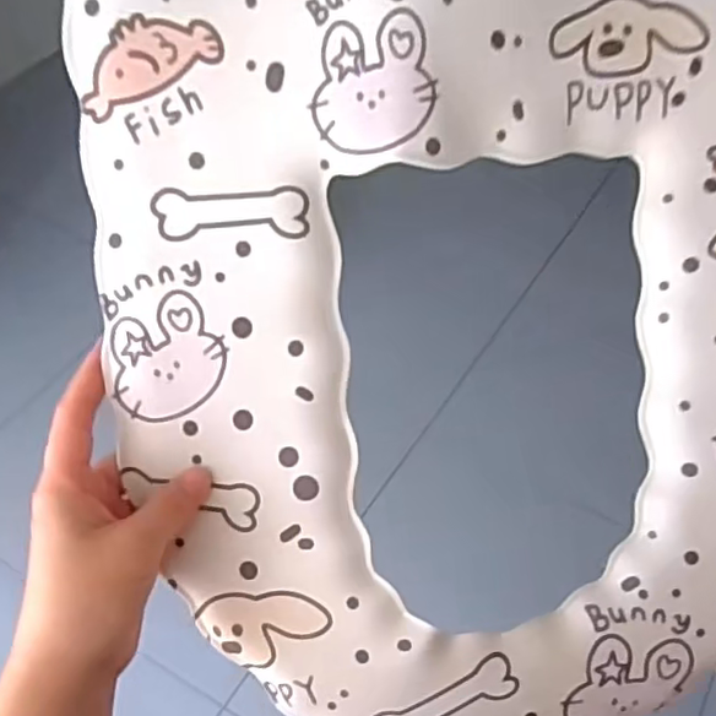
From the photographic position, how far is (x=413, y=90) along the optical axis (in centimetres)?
37.0

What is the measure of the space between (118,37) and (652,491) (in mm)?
340

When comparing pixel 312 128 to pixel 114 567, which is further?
pixel 312 128

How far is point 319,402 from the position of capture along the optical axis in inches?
14.99

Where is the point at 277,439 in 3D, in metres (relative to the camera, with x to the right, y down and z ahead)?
(-0.040, 0.043, 0.380)

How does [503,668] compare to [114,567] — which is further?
[503,668]

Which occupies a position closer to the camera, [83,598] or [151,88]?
[83,598]

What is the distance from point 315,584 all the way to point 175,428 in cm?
10.6

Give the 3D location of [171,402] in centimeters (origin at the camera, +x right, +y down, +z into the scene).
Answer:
(-9.3, 2.5, 38.0)

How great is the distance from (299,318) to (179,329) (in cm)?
5.9

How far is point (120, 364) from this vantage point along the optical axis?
38.0 centimetres

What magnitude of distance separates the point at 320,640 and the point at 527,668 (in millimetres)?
111

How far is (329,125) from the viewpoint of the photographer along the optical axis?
1.230 ft

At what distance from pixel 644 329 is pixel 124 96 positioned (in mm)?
280

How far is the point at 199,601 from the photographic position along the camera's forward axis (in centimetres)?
39.4

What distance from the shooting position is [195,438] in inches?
15.08

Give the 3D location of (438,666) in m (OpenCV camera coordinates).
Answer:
(0.041, 0.159, 0.363)

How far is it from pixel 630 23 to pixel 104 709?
16.26 inches

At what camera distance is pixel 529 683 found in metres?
0.375

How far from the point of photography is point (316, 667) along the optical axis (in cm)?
37.8

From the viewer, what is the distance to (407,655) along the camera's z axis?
0.363 metres
